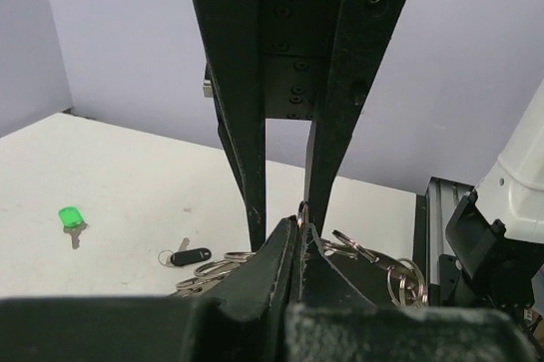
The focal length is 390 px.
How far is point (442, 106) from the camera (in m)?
0.626
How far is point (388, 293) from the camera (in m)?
0.445
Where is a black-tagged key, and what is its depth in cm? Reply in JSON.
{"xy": [195, 255], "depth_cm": 47.5}
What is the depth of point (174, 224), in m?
0.524
